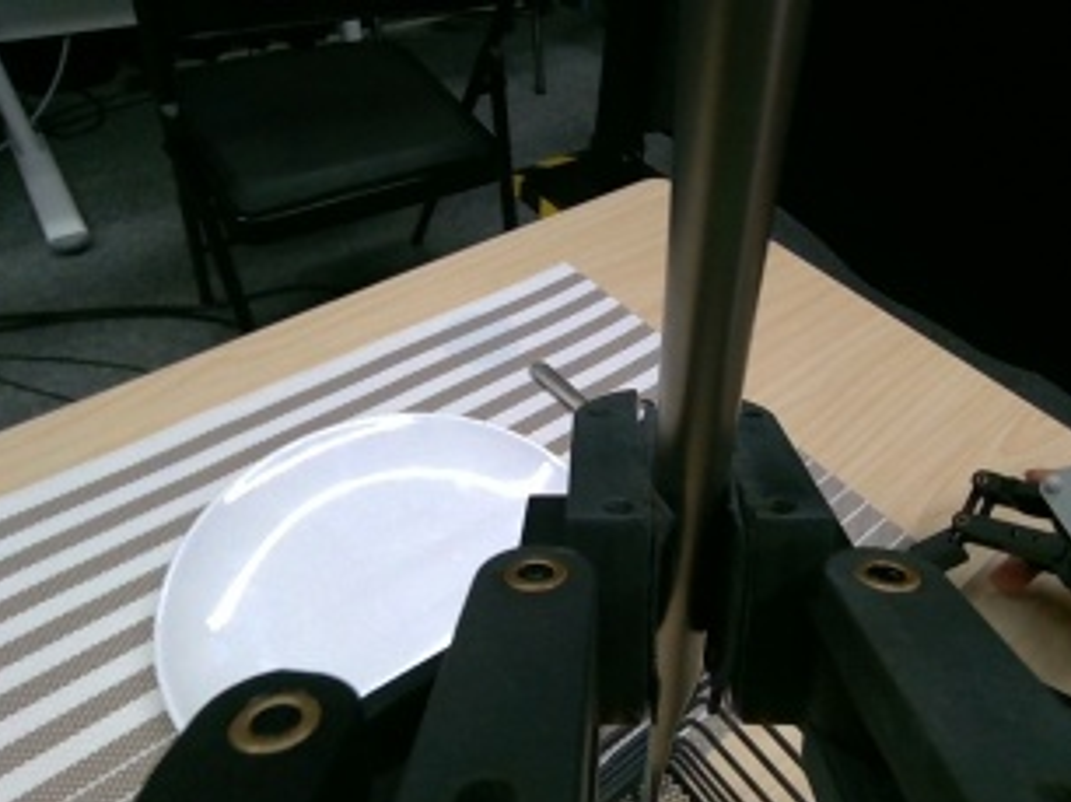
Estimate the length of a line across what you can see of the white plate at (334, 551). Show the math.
Actual size ≈ 19.0 cm
Opposite edges: (159, 670), (534, 444)
Size in pixels = sqrt((534 - 159)^2 + (670 - 444)^2) = 438 px
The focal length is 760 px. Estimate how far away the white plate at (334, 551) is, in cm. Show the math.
Depth = focal length * actual size / size in pixels = 760 * 19.0 / 438 = 33.0 cm
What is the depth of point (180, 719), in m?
0.29
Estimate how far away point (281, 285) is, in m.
1.45
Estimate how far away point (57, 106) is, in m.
1.85
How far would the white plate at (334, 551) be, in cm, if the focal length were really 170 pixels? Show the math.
Depth = focal length * actual size / size in pixels = 170 * 19.0 / 438 = 7.4 cm
